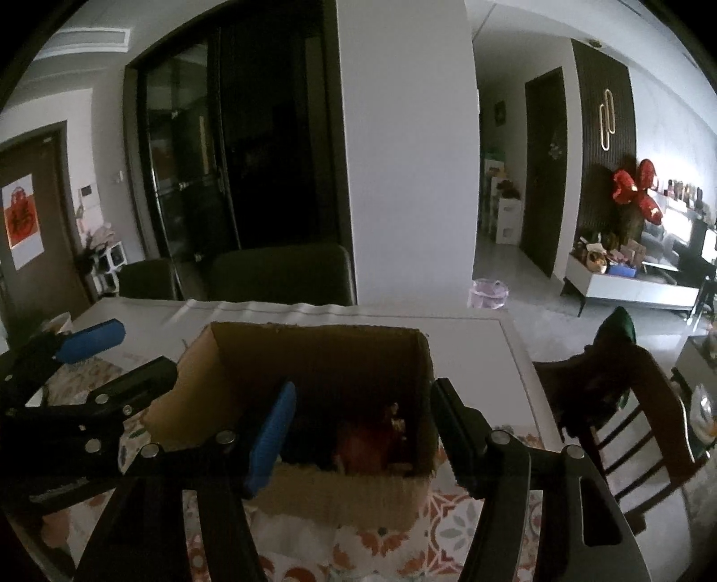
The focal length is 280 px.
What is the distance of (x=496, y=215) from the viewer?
2960mm

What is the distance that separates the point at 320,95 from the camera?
3.409ft

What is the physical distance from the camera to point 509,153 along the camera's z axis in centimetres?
282.8

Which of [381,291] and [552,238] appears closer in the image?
[381,291]

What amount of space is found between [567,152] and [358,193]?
6.469 feet

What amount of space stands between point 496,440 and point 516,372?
1.229ft

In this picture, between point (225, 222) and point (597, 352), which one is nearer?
point (597, 352)

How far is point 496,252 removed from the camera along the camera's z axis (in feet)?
9.270

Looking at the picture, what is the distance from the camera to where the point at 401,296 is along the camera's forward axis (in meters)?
1.427

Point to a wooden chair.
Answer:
(627, 394)

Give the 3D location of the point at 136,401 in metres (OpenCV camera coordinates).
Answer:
(-0.098, 0.040, 0.084)

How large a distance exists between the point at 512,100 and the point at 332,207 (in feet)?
10.154

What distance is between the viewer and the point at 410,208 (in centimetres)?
118.2

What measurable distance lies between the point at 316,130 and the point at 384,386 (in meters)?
1.317

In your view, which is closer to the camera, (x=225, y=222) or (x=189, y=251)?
(x=225, y=222)

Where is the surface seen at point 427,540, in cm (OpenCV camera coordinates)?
(6.3, 22.7, 19.3)

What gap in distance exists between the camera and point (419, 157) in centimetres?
105.3

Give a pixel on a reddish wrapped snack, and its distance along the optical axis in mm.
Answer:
(363, 443), 264 mm

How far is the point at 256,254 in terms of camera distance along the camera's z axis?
2.091 feet

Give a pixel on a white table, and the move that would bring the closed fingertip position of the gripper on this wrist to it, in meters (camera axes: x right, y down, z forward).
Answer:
(466, 327), offset (0.192, -0.002, 0.362)
